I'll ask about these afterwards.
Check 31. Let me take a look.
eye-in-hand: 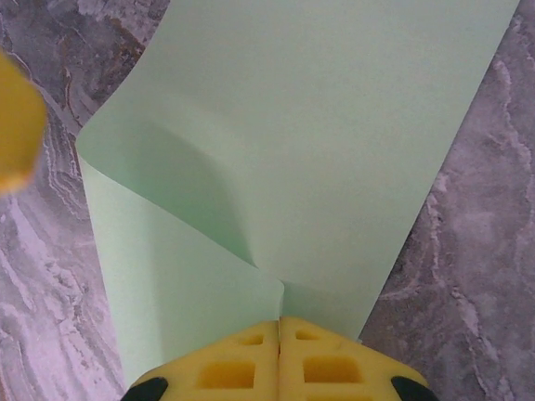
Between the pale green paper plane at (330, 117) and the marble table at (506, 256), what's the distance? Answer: 5.6 centimetres
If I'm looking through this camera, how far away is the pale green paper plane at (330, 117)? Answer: 10.0 centimetres
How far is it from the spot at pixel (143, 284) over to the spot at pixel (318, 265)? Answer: 5.3 centimetres
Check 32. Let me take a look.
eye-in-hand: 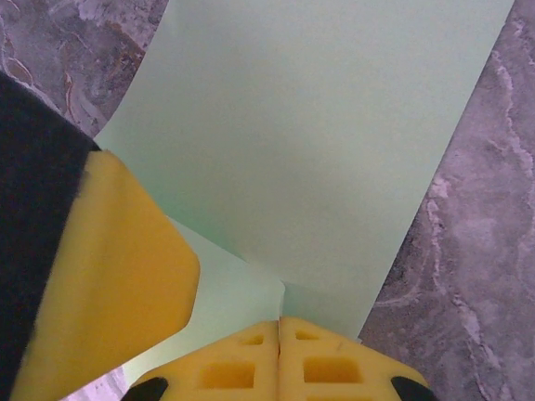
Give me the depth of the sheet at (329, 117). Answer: 10.0 centimetres
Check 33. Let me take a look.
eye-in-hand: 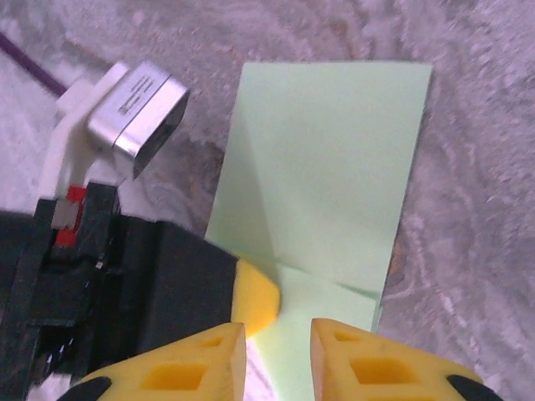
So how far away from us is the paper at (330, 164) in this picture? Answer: 17.0 centimetres
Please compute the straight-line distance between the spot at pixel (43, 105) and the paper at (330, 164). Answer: 26.1 centimetres
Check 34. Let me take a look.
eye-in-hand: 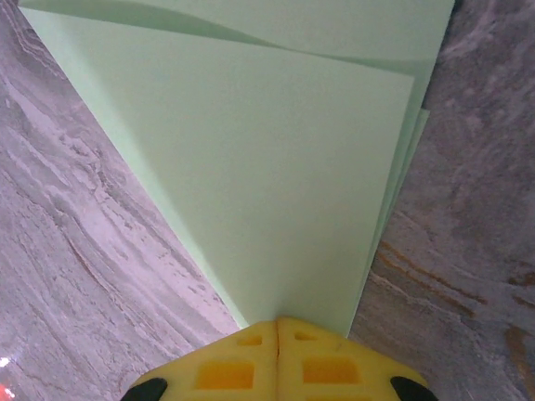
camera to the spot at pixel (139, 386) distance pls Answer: 6.2 centimetres
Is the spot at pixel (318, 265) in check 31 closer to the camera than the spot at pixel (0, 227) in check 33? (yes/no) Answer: Yes
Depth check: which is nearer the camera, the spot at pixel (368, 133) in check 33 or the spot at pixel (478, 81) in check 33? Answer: The spot at pixel (478, 81) in check 33
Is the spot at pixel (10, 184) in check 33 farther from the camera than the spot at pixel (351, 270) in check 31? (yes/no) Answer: Yes
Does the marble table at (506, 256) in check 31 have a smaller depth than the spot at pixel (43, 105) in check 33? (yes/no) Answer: Yes
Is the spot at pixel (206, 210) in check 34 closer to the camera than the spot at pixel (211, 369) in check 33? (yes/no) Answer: No
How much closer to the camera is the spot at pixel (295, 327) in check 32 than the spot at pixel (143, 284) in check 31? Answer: 2.6 centimetres
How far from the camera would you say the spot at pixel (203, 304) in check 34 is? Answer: 10.6 centimetres
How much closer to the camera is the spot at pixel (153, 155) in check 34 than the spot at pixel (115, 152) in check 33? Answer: 5.5 centimetres
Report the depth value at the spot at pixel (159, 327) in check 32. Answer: 6.7 centimetres
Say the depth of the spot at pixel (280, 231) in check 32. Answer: 10.0 centimetres
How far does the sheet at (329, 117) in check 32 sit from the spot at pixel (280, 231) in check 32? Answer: 3.4 centimetres
